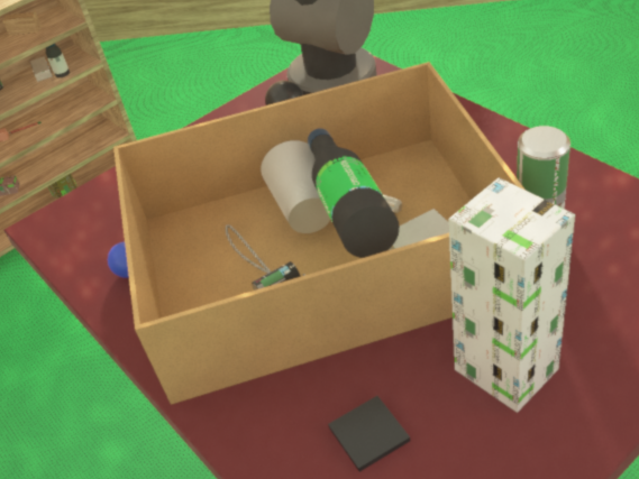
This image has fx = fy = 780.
The z-distance from the camera to the box at (509, 289) is 24.9 inches.
From where the picture was taken, the cup at (294, 185) is about 36.1 inches away.
The camera sees the bottle at (352, 197) at a depth of 30.8 inches.
From where the picture was taken, the tile at (368, 433) is about 29.0 inches away.
Between the point at (444, 102) and the box at (509, 289), the distance is 14.7 inches.
